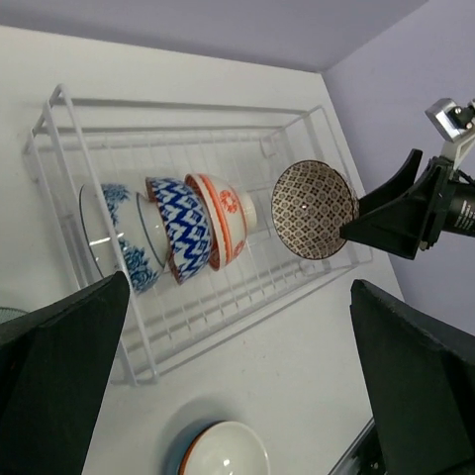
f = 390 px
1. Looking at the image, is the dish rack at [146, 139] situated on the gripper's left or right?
left
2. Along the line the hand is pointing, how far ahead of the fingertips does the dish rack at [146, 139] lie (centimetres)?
35.5
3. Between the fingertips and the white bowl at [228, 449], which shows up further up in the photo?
the fingertips
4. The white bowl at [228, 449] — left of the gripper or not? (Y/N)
Y
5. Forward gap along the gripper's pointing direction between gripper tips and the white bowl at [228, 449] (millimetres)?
16
